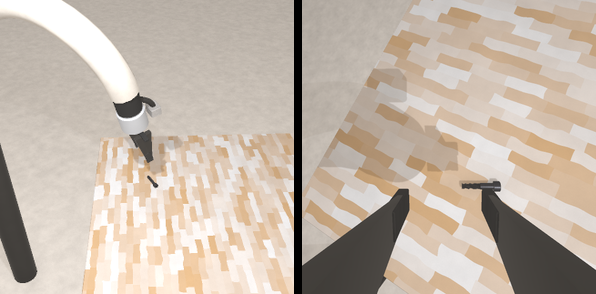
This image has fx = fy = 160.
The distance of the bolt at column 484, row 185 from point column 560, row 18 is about 25.8 centimeters.
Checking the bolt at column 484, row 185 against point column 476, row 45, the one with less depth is the bolt at column 484, row 185.
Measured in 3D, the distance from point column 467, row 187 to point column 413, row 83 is 16.9 centimeters.
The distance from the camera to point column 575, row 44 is 21.8 centimeters.
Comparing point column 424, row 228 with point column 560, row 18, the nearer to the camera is point column 424, row 228.
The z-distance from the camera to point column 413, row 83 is 23.2 centimeters.
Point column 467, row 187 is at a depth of 19.3 centimeters.
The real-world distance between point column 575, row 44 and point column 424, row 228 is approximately 31.7 centimeters.
